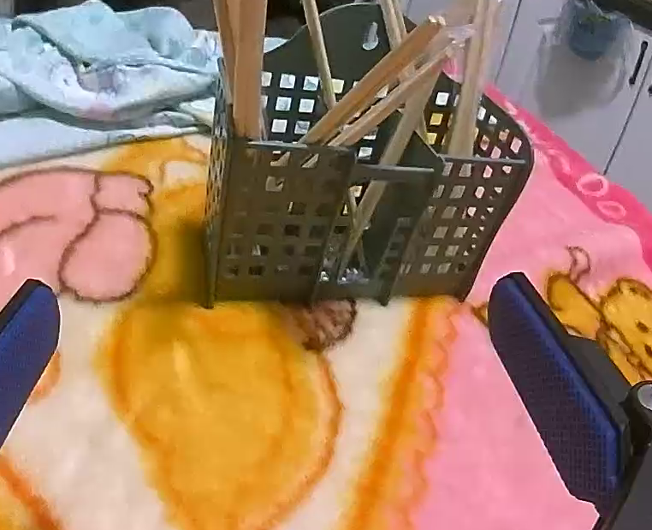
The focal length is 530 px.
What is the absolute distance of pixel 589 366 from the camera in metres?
0.085

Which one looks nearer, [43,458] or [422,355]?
[43,458]

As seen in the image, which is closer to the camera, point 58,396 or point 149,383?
point 58,396

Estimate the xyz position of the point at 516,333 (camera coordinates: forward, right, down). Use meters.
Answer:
(0.105, 0.039, 0.016)

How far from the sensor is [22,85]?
358 mm

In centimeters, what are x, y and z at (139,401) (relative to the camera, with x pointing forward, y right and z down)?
(23.4, -8.5, 6.8)

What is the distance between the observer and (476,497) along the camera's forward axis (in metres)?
0.236

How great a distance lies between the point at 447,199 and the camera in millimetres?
289

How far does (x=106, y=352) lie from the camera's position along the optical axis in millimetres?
249

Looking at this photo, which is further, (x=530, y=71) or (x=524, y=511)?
(x=530, y=71)

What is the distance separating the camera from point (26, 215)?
0.994 feet

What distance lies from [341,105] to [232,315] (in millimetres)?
133

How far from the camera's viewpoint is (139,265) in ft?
0.986

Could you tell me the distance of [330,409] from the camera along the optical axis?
0.260 meters

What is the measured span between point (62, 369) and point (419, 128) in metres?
0.232

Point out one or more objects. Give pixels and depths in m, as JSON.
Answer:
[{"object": "wrapped chopsticks", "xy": [242, 45], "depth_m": 0.194}, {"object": "pink blanket", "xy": [234, 422], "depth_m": 0.241}, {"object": "caddy", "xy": [358, 191], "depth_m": 0.281}]

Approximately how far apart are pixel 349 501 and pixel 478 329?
150 millimetres

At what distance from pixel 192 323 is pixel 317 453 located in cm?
9.8
